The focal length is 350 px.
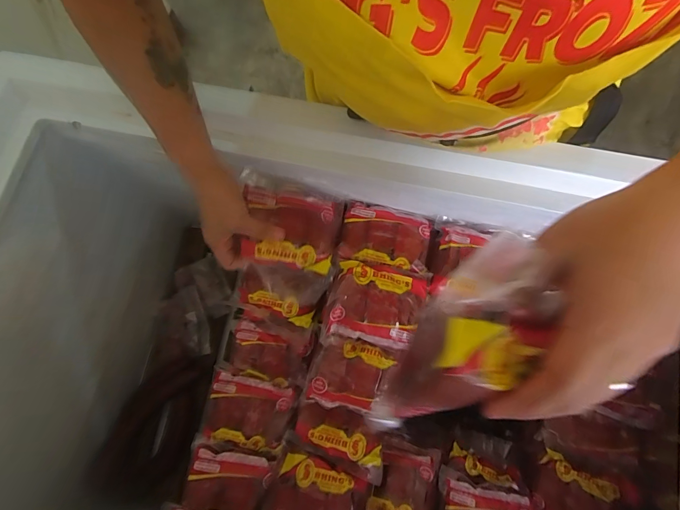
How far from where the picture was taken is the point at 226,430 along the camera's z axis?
49.1 cm

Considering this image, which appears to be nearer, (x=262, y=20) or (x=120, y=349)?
(x=120, y=349)

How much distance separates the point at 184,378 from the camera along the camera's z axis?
0.752 m

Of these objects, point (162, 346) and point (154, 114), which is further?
point (162, 346)

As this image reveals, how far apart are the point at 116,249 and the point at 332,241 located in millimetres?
434

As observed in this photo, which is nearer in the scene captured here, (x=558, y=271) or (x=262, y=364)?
(x=558, y=271)

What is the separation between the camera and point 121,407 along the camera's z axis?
2.422ft

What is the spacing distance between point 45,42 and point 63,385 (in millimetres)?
1001

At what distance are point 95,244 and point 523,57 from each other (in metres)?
0.658

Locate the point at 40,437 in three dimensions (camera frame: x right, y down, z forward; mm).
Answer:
(-472, 288, 558)

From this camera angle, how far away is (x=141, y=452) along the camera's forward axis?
0.736 m

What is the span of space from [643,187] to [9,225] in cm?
63.5

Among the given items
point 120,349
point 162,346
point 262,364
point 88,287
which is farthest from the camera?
point 162,346

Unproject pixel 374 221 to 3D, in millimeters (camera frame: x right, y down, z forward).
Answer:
(47, -46, 488)

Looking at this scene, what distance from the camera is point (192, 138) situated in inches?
14.68

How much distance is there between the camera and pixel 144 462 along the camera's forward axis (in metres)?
0.724

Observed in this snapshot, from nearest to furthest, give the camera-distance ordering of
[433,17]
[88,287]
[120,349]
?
1. [433,17]
2. [88,287]
3. [120,349]

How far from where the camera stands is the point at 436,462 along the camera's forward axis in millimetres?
549

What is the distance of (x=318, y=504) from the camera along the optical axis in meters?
0.459

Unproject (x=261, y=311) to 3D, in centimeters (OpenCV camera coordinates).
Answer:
(-11.3, 8.1, 51.1)

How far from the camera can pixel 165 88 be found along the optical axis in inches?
13.47

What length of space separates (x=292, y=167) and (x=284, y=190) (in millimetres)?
34

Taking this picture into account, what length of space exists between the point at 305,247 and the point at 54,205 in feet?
1.240
